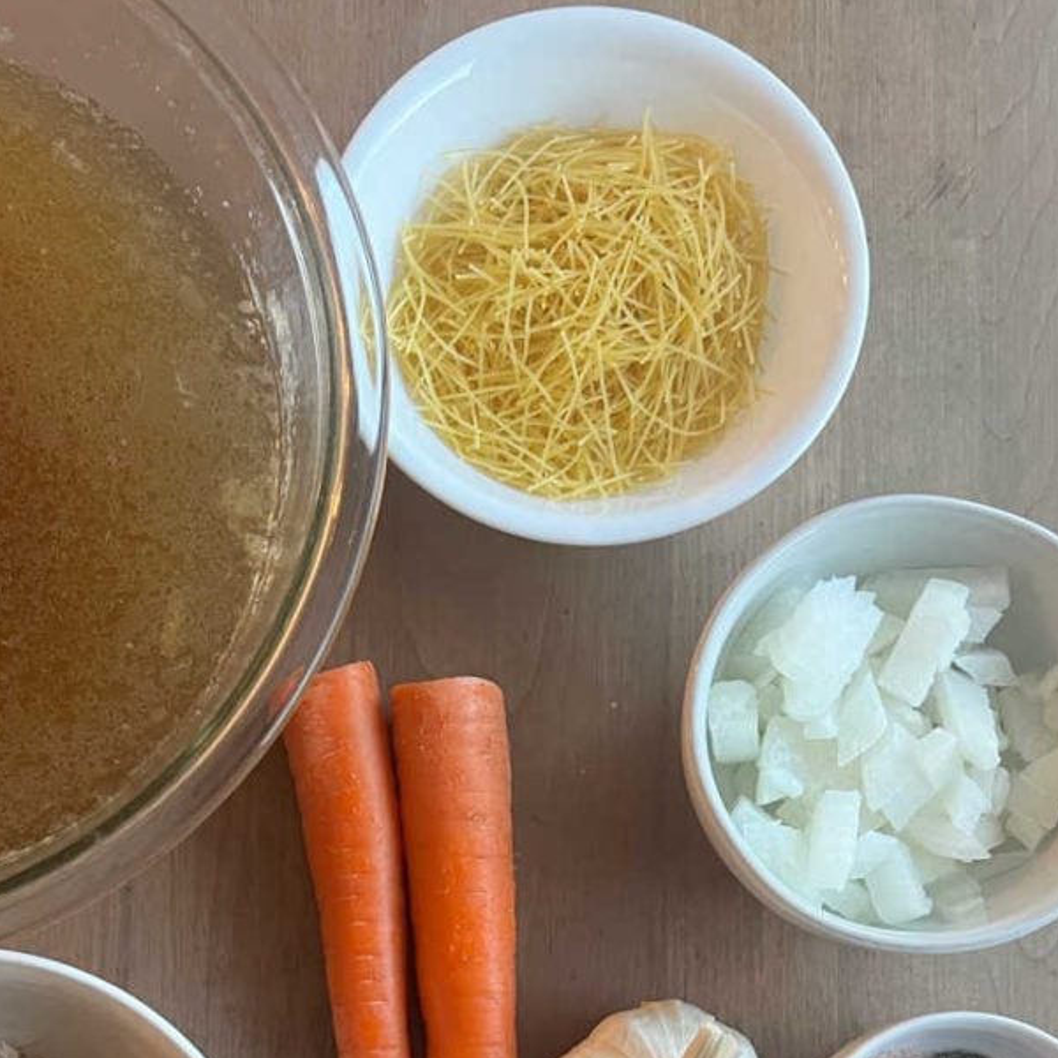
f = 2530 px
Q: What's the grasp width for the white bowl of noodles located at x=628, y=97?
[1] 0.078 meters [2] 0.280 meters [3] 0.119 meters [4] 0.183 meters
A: 3
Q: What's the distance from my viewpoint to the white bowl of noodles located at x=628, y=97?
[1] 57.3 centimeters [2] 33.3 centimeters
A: 1
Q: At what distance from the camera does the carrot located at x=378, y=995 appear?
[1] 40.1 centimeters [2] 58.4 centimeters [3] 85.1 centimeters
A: 2
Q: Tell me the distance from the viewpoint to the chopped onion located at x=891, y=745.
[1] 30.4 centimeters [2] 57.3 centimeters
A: 2
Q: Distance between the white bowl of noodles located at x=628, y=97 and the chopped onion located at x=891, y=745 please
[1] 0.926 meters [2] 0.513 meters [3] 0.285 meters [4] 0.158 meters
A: 4
